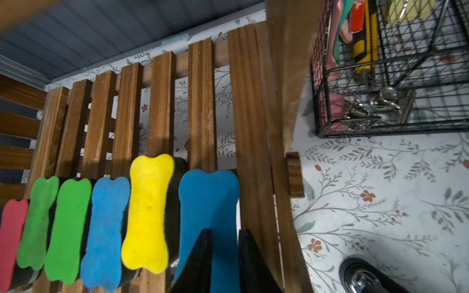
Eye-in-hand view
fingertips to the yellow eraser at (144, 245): 58 mm
